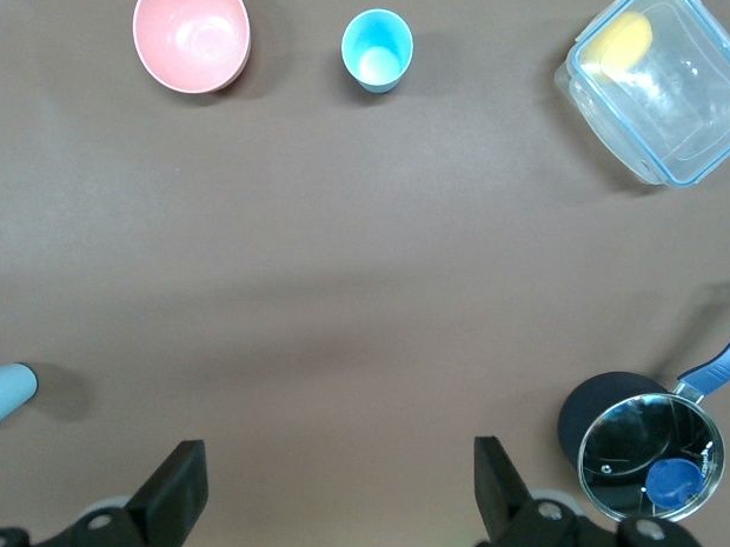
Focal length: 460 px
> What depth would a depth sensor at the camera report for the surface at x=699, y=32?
Approximately 48.9 cm.
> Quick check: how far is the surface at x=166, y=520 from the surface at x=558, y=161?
Approximately 57.1 cm.
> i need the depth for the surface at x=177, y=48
Approximately 56.2 cm.
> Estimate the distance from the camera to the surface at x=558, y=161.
Approximately 56.4 cm.
